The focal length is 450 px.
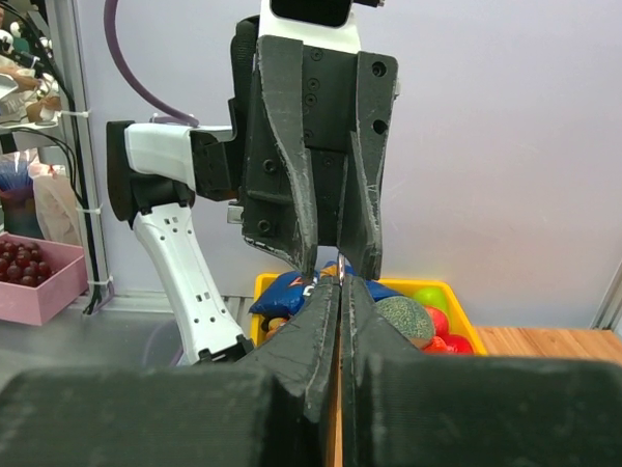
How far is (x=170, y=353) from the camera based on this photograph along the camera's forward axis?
719 mm

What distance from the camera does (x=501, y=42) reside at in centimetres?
67.2

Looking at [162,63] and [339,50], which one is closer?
[339,50]

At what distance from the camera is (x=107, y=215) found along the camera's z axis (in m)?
0.78

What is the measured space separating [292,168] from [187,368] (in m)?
0.15

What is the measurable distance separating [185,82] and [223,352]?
0.41 metres

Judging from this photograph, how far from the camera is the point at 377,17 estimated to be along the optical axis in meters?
0.66

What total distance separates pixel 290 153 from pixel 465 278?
2.489ft

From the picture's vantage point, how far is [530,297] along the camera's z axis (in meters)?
0.89

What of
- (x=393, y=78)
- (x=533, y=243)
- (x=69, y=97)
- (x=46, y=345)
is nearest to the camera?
(x=393, y=78)

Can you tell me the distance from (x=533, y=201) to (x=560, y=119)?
0.497ft

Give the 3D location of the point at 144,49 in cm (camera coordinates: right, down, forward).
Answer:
(-24.3, -27.0, 66.8)

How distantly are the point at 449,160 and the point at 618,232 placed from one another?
0.39m

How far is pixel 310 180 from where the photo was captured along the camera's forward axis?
0.18 m

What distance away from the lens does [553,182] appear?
778mm

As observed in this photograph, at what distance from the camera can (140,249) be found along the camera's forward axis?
80.9 centimetres

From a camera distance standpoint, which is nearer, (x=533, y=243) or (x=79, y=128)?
(x=79, y=128)

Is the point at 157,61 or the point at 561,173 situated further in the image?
the point at 561,173

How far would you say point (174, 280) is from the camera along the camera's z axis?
20.99 inches

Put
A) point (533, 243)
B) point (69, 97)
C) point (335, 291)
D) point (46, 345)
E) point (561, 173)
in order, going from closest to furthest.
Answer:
point (335, 291), point (69, 97), point (46, 345), point (561, 173), point (533, 243)

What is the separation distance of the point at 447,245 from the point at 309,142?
2.164 ft

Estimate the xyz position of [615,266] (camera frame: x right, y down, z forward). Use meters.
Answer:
(0.621, 0.067, 0.861)

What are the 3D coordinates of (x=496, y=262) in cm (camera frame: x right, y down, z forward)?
(36.5, 5.6, 85.1)
